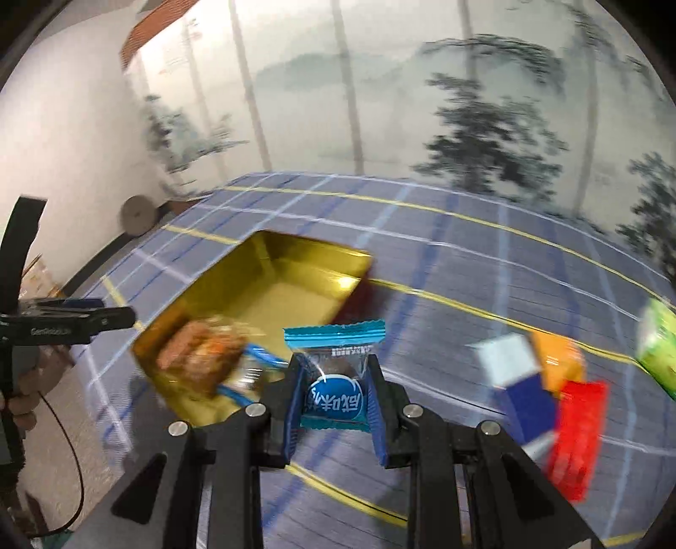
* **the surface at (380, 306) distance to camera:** 27.7 cm
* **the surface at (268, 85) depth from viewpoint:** 90.0 cm
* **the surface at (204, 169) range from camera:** 150.2 cm
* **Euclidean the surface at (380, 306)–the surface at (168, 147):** 206.2 cm
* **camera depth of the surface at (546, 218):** 37.9 cm
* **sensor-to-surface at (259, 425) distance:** 7.0 cm
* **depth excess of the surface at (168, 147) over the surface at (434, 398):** 124.9 cm
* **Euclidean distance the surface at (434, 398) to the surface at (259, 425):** 17.1 cm
